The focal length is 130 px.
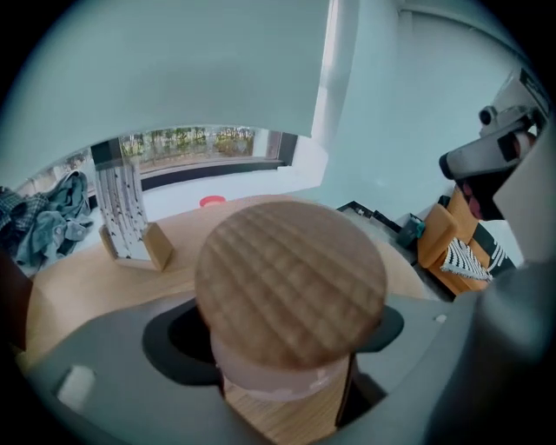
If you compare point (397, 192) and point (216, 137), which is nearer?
point (216, 137)

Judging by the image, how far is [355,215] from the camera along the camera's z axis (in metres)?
1.352

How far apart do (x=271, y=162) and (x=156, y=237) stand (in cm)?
76.9

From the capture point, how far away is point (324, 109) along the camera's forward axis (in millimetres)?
541

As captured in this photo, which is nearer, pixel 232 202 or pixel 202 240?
pixel 202 240

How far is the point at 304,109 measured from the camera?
19.97 inches

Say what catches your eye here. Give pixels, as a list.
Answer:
- round wooden lid (291, 281)
- container (281, 379)

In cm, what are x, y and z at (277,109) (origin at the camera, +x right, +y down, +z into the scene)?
(0.0, -47.3, 45.0)

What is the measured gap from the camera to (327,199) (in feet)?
2.963

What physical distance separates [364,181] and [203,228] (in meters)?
1.482

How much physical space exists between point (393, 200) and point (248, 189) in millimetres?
1400

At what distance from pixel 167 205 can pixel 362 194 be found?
62.34 inches

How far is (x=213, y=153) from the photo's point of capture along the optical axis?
2.185ft

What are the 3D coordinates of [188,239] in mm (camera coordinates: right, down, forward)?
(-143, 29, 188)

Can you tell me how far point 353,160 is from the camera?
2.674 feet

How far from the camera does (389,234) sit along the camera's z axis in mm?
1169

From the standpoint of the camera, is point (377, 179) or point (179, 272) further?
point (377, 179)

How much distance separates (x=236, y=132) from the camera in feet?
2.262
